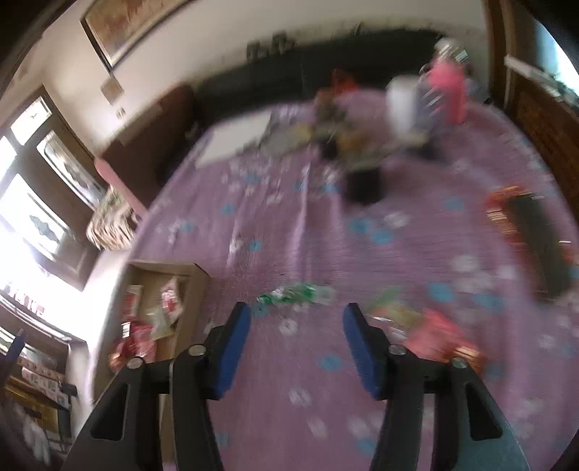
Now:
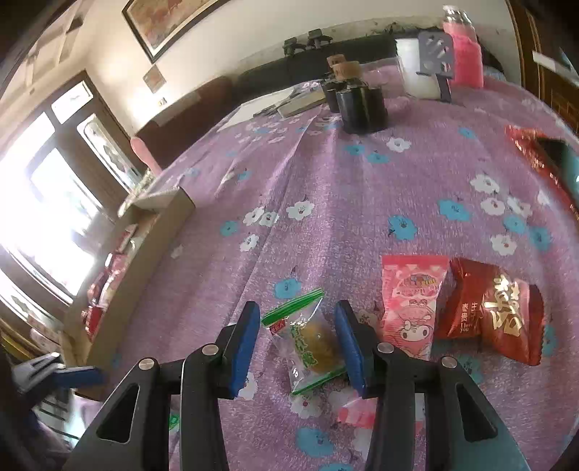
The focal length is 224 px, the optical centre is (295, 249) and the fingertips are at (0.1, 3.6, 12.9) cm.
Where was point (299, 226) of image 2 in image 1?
[327, 311]
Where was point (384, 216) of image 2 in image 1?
[392, 302]
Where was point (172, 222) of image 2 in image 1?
[194, 301]
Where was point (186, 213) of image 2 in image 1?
[204, 287]
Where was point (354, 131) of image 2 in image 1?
[355, 201]
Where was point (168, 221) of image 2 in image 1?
[192, 301]
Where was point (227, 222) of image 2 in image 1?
[255, 302]
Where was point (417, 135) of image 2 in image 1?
[412, 208]
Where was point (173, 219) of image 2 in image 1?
[195, 297]
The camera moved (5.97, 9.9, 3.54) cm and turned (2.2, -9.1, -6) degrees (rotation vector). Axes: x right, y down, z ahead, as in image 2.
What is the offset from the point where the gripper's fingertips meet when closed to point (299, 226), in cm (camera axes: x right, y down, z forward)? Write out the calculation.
In image 1: (327, 311)
Lens distortion: small
Without the rotation = (327, 311) rotated by (-2.2, 9.1, 6) degrees = (357, 328)
Disparity in y = 328 − 226 = 102 px
Pixels from centre = 328 − 249 = 79 px
Depth = (focal length × move down − pixels from centre × move ahead) ÷ disparity = (224 × 9.9 − 79 × 3.54) ÷ 102 = (2217.6 − 279.66) ÷ 102 = 1937.94 ÷ 102 = 19.0 cm
Right of the camera = (x − centre x) × depth ÷ focal length = (299 − 295) × 19.0 ÷ 224 = 0.3 cm
Down from the camera = (y − centre y) × depth ÷ focal length = (226 − 249) × 19.0 ÷ 224 = -2.0 cm
From the fingertips = (right, down, depth) − fingertips = (0.3, -2.0, 19.0) − (0.1, 3.6, 12.9) = (0.2, -5.6, 6.1) cm
Would the fingertips close on that exact spot? no
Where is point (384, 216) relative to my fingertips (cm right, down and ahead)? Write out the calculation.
In image 1: (392, 302)
Lens distortion: too large to triangulate
Depth by eye ≈ 15.5 cm
Right of the camera ≈ 6.6 cm
Down from the camera ≈ -2.5 cm
From the fingertips = (right, down, depth) − fingertips = (6.6, -2.5, 15.5) − (0.1, 3.6, 12.9) = (6.5, -6.1, 2.6) cm
Would the fingertips close on that exact spot? no
